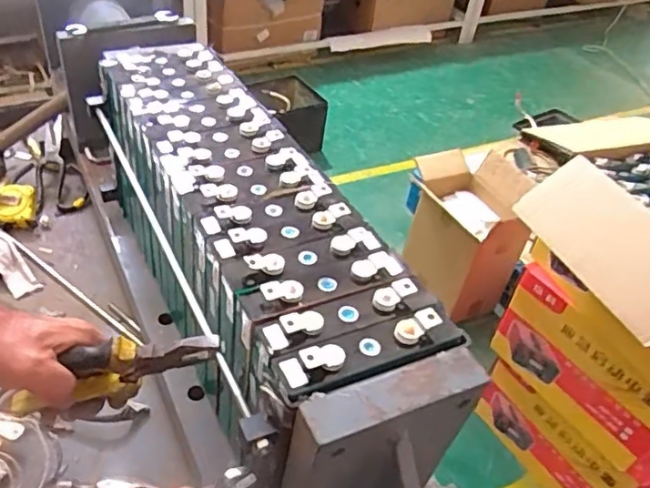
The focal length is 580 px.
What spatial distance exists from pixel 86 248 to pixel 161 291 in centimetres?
23.5

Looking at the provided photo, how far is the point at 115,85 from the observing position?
24.92 inches

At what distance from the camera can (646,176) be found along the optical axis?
1.15 metres

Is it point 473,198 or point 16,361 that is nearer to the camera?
point 16,361

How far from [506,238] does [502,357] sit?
0.34 meters

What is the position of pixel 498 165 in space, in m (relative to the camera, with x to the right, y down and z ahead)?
(0.490, -0.226, 1.759)

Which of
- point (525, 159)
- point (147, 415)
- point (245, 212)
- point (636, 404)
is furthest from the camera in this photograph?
point (525, 159)

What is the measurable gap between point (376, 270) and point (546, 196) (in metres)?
0.79

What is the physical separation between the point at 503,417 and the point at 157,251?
3.530 feet

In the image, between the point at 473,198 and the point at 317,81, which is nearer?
the point at 473,198

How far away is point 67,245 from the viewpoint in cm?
84.3

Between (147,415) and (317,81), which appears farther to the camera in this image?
(317,81)

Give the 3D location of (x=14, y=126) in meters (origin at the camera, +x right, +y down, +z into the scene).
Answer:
(-0.512, -0.193, 0.894)

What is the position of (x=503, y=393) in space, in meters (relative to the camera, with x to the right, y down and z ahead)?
(0.416, 0.360, 1.437)

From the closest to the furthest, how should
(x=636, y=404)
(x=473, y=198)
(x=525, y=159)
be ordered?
1. (x=636, y=404)
2. (x=473, y=198)
3. (x=525, y=159)

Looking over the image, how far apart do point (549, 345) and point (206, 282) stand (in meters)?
0.98

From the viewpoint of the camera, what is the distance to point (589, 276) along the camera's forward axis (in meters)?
1.02

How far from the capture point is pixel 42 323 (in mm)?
425

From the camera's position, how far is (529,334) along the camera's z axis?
1.29 m

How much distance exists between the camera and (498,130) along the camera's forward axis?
9.139 ft

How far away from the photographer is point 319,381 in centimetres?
37.2

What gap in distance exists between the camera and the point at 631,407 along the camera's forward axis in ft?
3.74

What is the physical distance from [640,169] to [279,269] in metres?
0.96
